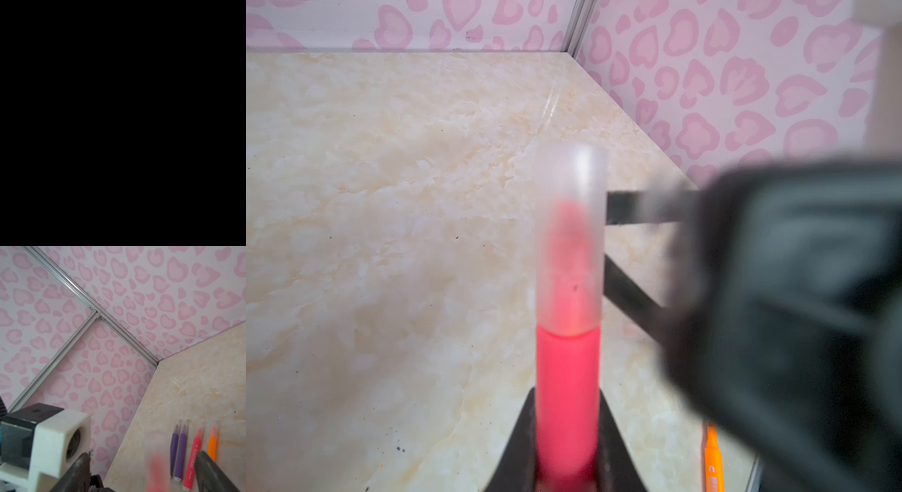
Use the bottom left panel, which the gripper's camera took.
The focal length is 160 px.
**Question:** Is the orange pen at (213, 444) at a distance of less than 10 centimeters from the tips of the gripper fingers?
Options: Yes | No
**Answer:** No

